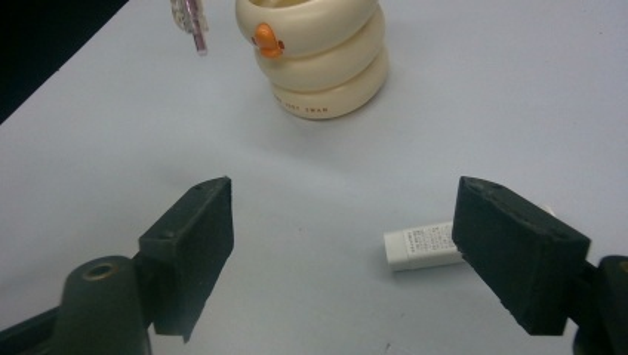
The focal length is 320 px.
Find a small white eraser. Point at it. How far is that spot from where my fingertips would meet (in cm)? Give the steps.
Where the fingertips would meet: at (338, 195), depth ≈ 11.2 cm
Small white eraser: at (421, 246), depth ≈ 17.8 cm
Forward = object depth − fingertip depth = 17.8 − 11.2 = 6.6 cm
Right of the fingertips ≈ 5.1 cm
Down from the fingertips ≈ 3.2 cm
Total distance = √(forward² + right² + down²) = √(6.6² + 5.1² + 3.2²) = 8.9 cm
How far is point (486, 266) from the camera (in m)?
0.084
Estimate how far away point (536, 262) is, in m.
0.067
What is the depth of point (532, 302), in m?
0.069
